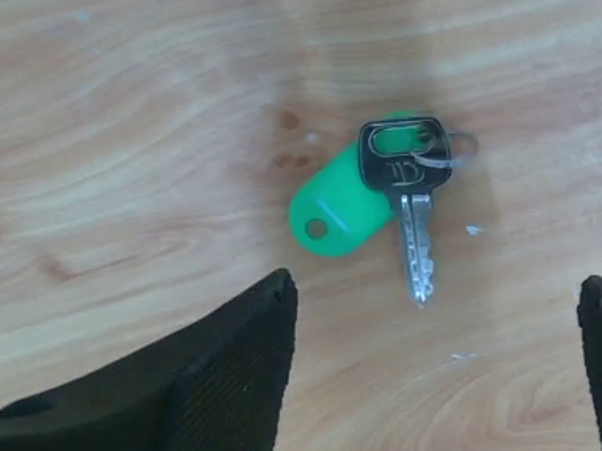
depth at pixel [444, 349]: 20 cm
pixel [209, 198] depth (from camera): 19 cm
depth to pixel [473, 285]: 19 cm
